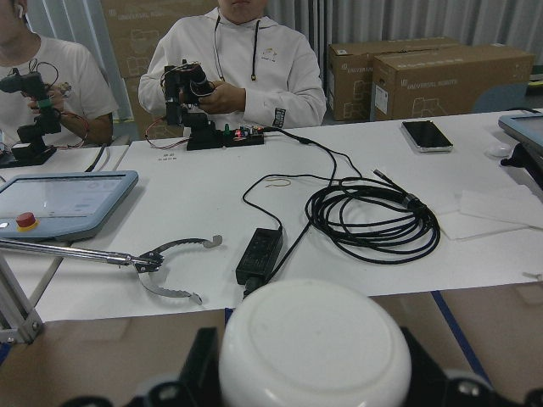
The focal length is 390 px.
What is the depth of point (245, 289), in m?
0.58
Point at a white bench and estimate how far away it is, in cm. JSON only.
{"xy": [339, 270], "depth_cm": 60.2}
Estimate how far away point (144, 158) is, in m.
0.97
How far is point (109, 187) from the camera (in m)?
0.80
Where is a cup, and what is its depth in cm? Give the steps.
Pixel: (314, 356)
Endpoints: (222, 342), (406, 342)
Size in pixels = 406 − 222 = 184 px
Physical size ≈ 5.9 cm
Distance = focal length × physical size / size in pixels = 390 × 5.9 / 184 = 12.5 cm
